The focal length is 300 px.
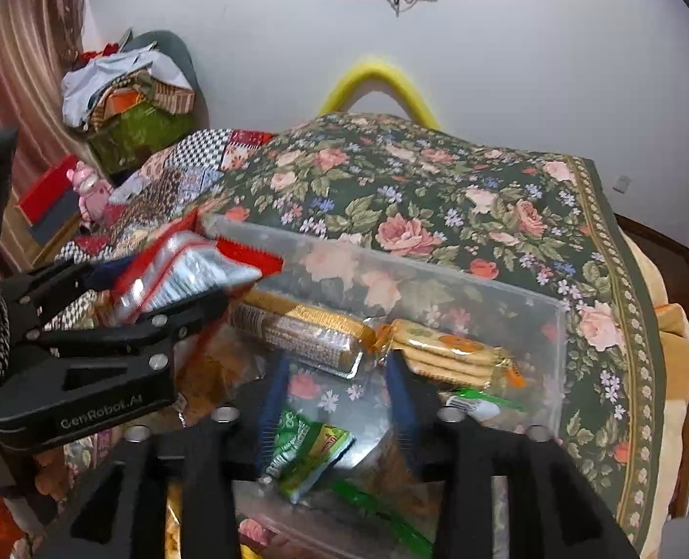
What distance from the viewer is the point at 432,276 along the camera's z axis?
6.66 inches

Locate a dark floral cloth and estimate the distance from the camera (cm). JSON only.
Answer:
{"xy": [441, 198], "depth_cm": 32.3}

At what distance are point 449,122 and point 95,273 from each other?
131.7cm

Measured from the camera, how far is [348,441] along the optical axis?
0.166 meters

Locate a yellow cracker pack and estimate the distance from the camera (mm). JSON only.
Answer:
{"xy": [451, 353], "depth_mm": 171}

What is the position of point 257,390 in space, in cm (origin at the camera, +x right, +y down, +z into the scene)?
(-2.6, 3.4, 8.4)

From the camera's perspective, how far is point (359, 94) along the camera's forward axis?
1105mm

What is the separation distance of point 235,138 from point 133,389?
32.16 inches

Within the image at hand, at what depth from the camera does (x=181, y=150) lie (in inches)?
29.66

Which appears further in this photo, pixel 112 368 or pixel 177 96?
pixel 177 96

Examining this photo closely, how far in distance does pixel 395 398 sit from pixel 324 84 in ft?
4.437

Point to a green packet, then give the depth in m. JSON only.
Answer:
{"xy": [305, 454], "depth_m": 0.159}

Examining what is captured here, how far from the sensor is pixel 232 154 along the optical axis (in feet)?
2.408

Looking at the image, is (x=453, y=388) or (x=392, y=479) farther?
(x=453, y=388)

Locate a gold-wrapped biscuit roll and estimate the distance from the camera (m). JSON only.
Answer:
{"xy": [300, 336], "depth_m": 0.190}

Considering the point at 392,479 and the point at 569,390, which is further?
the point at 569,390

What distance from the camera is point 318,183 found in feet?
1.057

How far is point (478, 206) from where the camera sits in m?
0.317

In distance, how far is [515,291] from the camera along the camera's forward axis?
0.151 metres

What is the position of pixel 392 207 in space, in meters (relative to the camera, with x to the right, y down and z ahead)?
(0.049, -0.074, 0.298)

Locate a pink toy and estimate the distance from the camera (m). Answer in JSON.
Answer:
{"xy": [87, 188], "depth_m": 0.628}

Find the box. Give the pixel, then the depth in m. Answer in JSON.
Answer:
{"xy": [559, 353], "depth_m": 0.124}

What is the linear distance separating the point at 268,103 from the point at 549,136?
1.295m
